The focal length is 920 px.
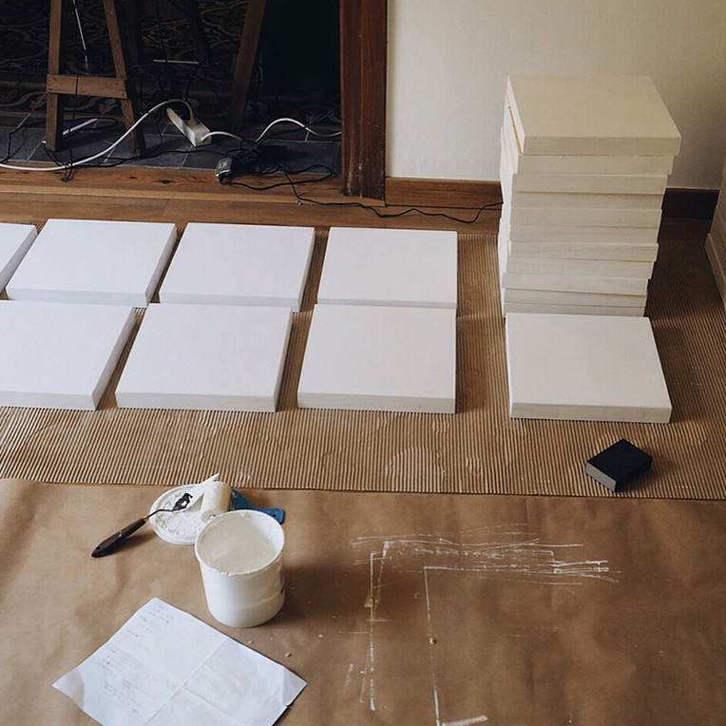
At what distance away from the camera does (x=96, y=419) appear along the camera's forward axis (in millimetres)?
1768

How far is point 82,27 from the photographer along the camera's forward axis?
11.8ft

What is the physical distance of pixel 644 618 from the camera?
1.27 meters

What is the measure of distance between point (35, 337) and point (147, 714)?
1.00 metres

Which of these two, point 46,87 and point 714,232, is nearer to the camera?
point 714,232

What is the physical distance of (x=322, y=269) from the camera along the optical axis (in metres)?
2.19

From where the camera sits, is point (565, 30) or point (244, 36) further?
point (244, 36)

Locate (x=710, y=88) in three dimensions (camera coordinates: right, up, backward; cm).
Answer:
(88, 70, -234)

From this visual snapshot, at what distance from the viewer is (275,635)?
48.7 inches

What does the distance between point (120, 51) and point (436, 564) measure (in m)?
1.92

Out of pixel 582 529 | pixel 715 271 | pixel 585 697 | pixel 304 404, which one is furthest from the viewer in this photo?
pixel 715 271

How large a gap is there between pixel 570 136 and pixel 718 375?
22.7 inches

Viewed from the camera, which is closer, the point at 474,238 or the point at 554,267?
the point at 554,267

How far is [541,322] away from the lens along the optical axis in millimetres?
1952

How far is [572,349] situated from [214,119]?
1674 mm

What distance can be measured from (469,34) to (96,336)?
1.19 m

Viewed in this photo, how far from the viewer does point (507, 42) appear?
233 cm

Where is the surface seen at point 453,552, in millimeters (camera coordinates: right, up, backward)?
(137, -287, -1384)

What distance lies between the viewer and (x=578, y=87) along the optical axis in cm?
204

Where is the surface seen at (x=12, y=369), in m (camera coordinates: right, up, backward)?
(-0.69, -0.01, -1.83)

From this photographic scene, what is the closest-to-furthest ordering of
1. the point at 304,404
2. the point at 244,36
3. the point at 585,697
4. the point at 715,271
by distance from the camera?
the point at 585,697 → the point at 304,404 → the point at 715,271 → the point at 244,36

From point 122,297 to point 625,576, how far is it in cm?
125

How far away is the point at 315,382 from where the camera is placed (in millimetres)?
1792
